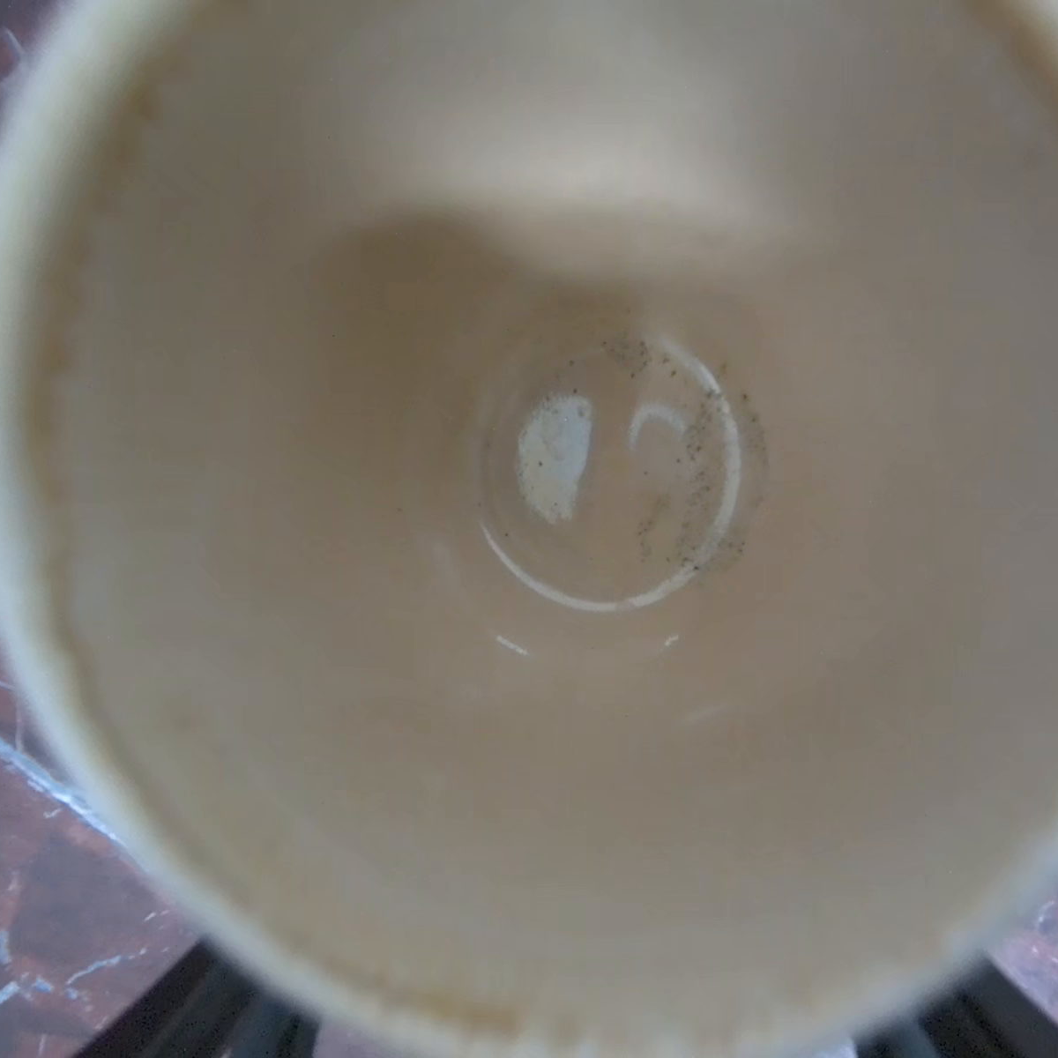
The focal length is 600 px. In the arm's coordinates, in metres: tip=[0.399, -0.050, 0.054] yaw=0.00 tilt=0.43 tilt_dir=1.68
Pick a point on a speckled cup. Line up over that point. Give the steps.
Speckled cup: pixel (589, 450)
Spot straight below the gripper: (588, 752)
Offset right in the image ~ 0.001 m
Offset up in the image ~ 0.064 m
Image right, in the arm's axes = (cos(yaw), sin(yaw)) = (cos(0.00), sin(0.00)) = (1.000, 0.000)
Image up, in the arm's axes = (-sin(yaw), cos(yaw)) = (0.000, 1.000)
Move = offset right * image right + offset up * image up = 0.001 * (1.000, 0.000) + 0.064 * (0.000, 1.000) = (0.001, 0.064) m
Target = tip + move = (0.399, -0.050) + (0.001, 0.064) = (0.400, 0.014) m
Distance to move = sqrt(0.001**2 + 0.064**2) = 0.064 m
Lined up before moving (within 0.02 m)? 0.064 >= 0.02, so no
